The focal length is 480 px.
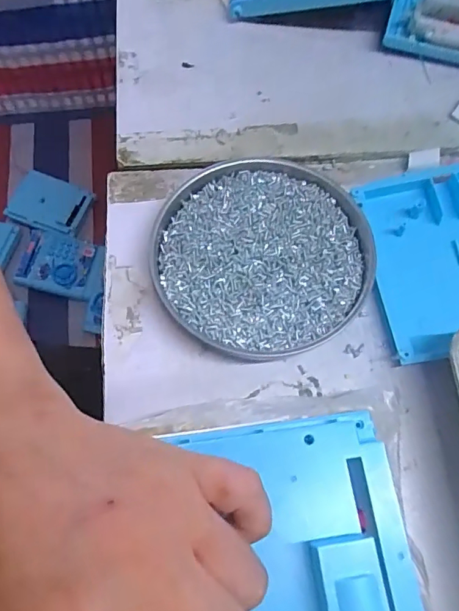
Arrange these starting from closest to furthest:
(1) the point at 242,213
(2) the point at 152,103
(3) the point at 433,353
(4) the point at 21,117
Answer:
(3) the point at 433,353
(1) the point at 242,213
(2) the point at 152,103
(4) the point at 21,117

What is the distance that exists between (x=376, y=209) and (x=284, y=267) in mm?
78

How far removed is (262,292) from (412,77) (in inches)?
8.60

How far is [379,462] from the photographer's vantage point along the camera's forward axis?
218 mm

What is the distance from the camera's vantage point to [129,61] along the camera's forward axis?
380 mm

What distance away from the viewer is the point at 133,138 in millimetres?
351

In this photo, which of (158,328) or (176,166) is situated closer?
(158,328)

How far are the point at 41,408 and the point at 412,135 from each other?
316mm

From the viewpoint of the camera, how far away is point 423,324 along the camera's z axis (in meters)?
0.304

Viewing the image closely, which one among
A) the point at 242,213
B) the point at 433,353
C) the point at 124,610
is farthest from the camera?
the point at 242,213

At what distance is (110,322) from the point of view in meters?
0.301

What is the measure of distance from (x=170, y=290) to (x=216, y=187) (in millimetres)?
81

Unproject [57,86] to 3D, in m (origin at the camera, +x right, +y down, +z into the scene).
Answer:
(-0.407, -0.517, 1.133)

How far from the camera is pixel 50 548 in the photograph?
0.468 ft

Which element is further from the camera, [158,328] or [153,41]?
[153,41]

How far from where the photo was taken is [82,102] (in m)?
1.169

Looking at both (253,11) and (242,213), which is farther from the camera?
(253,11)

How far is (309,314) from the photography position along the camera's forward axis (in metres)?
0.294

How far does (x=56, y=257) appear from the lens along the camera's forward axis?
3.338 feet

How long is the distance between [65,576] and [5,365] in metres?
0.082

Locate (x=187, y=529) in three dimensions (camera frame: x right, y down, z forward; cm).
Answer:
(-1.4, 7.5, 16.0)

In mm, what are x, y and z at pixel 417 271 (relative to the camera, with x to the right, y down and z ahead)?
(125, -22, 318)

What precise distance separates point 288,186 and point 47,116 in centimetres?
105.7
